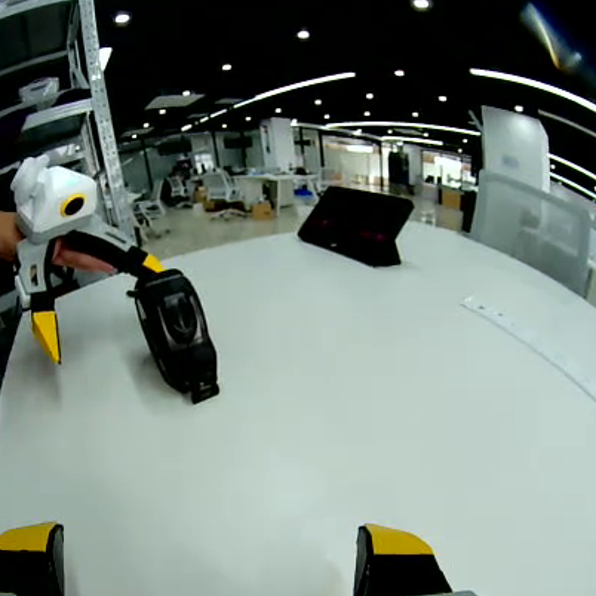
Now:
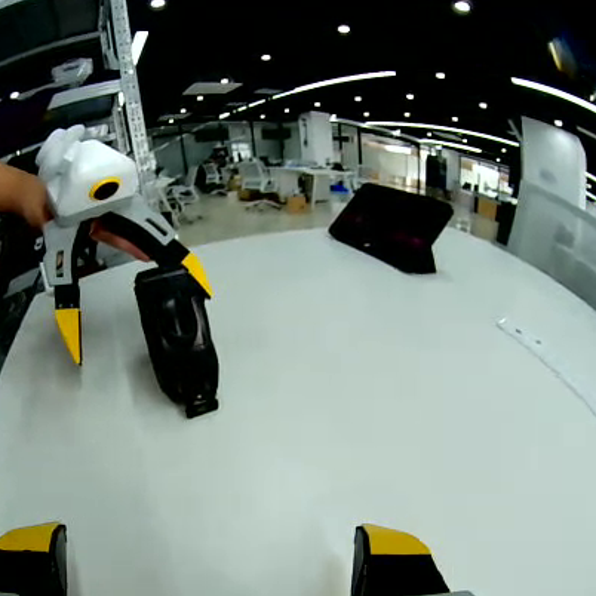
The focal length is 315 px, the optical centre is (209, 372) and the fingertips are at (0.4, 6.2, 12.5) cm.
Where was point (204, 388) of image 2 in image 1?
[206, 375]
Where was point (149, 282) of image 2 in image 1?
[150, 286]
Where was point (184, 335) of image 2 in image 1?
[186, 330]
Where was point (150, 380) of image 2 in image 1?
[153, 375]
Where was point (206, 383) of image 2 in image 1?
[208, 371]
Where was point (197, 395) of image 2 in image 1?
[200, 382]
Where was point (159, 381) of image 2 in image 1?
[164, 374]
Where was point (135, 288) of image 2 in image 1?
[135, 294]
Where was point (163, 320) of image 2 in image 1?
[168, 318]
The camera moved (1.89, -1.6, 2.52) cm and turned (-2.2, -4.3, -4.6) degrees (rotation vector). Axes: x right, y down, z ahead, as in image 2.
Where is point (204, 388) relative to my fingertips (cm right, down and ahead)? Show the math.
Match in image 1: (206, 375)
Lens distortion: small
With the camera's turn undone = (206, 375) rotated by (2.2, 4.3, 4.6) degrees = (230, 364)
Disparity in x = 230 − 204 = 26 px
Pixels from centre = 230 − 209 = 21 px
Depth = (focal length × move right − pixels from centre × move ahead) / disparity = (315 × 1.89 − 21 × 2.52) / 26 = (595.35 − 52.92) / 26 = 542.43 / 26 = 20.9 cm
Right of the camera = (x − centre x) × depth / focal length = (204 − 209) × 20.9 / 315 = -0.3 cm
Down from the camera = (y − centre y) × depth / focal length = (388 − 372) × 20.9 / 315 = 1.1 cm
Offset = (right, down, depth) − fingertips = (-0.3, 1.1, 20.9) − (0.4, 6.2, 12.5) = (-0.7, -5.1, 8.4) cm
Between the fingers? no
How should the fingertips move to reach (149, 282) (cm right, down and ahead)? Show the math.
Match in image 1: (150, 286)
Lens distortion: small
With the camera's turn undone = (150, 286) rotated by (2.2, 4.3, 4.6) degrees = (181, 270)
Disparity in x = 181 − 149 = 32 px
Pixels from centre = 181 − 209 = -28 px
Depth = (focal length × move right − pixels from centre × move ahead) / disparity = (315 × 1.89 − (-28) × 2.52) / 32 = (595.35 − (-70.56)) / 32 = 665.91 / 32 = 20.8 cm
Right of the camera ≈ -4.2 cm
Down from the camera ≈ -6.2 cm
Offset = (right, down, depth) − fingertips = (-4.2, -6.2, 20.8) − (0.4, 6.2, 12.5) = (-4.6, -12.4, 8.3) cm
Between the fingers? no
